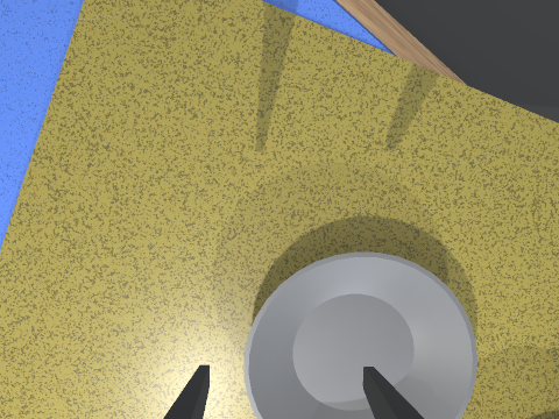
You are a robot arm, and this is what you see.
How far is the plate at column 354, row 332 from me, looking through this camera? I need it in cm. 28.0
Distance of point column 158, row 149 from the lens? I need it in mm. 264
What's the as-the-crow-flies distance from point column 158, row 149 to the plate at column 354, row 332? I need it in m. 0.170
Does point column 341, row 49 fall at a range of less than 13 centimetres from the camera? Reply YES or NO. NO.
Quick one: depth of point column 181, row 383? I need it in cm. 28.1
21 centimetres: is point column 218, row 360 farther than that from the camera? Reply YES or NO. YES.
